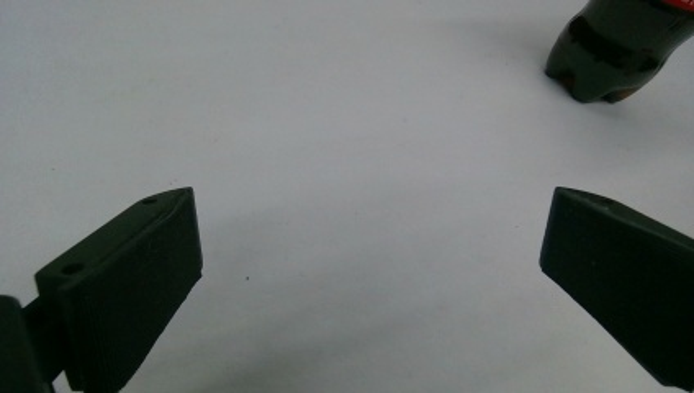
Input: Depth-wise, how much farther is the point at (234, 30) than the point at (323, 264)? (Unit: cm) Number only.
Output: 6.7
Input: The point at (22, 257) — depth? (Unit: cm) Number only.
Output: 11.0
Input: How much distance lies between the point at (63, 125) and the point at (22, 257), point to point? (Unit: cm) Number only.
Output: 5.8
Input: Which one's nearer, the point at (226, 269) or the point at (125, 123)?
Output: point at (226, 269)
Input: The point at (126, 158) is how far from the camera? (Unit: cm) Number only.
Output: 13.8
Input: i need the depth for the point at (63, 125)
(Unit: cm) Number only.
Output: 14.1
